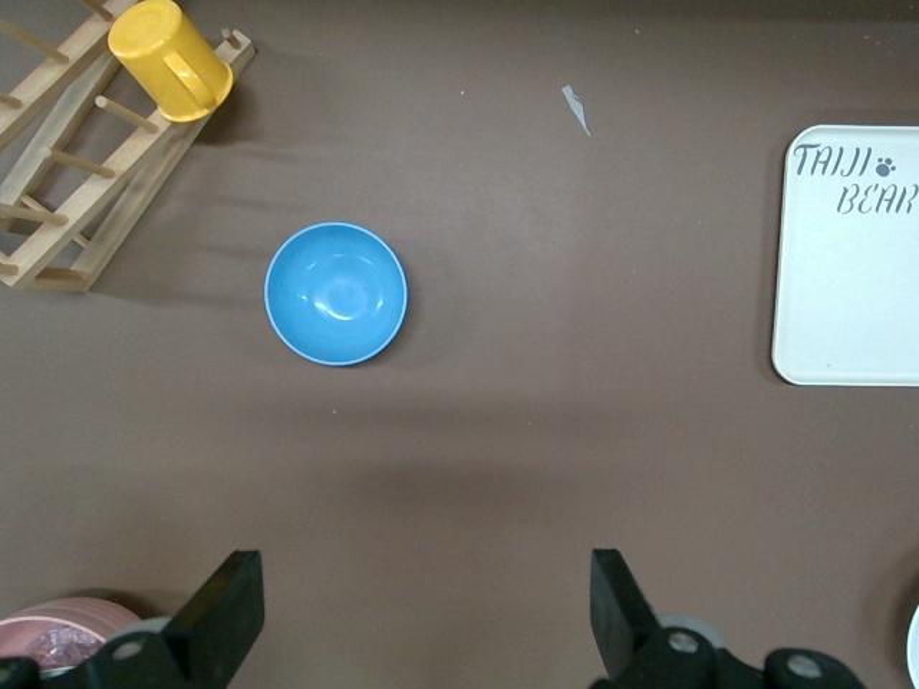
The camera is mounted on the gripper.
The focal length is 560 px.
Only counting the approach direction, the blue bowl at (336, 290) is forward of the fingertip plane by 41 cm.
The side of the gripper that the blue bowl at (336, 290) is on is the left.
